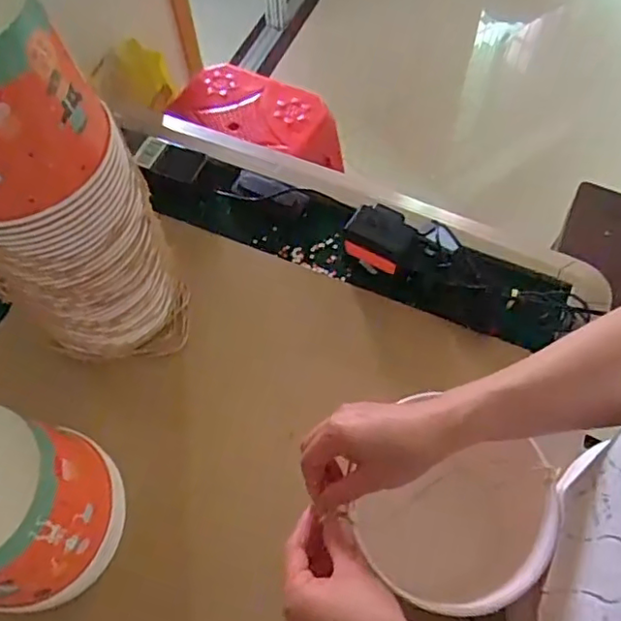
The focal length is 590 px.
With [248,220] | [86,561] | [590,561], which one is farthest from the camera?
[248,220]

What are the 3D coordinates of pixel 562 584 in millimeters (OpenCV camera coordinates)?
(167, 182, 411)

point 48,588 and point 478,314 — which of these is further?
point 478,314

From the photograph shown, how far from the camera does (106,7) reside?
132.4 cm

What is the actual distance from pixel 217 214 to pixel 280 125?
379 millimetres

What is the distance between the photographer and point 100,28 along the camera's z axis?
1.352m

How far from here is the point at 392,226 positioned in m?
0.702

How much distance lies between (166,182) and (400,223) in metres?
0.318

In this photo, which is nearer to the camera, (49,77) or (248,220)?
(49,77)

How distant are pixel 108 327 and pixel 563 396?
447mm

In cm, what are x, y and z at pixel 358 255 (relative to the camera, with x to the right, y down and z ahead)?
(5.6, -6.8, 71.1)

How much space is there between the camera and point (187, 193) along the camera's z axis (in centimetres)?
78.4

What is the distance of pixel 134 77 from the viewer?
122.8 cm

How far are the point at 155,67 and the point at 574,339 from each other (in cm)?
111.4

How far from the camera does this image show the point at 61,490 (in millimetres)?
491

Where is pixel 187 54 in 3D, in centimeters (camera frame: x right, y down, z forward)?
(-32.0, -66.4, 149.6)

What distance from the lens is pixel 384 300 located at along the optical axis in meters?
0.720

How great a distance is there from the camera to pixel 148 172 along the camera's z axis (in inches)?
30.81

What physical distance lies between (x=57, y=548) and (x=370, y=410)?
28.6 cm

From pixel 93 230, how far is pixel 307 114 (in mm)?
654

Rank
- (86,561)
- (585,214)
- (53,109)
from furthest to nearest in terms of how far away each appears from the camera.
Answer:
(585,214)
(86,561)
(53,109)

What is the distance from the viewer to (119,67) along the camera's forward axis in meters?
1.205
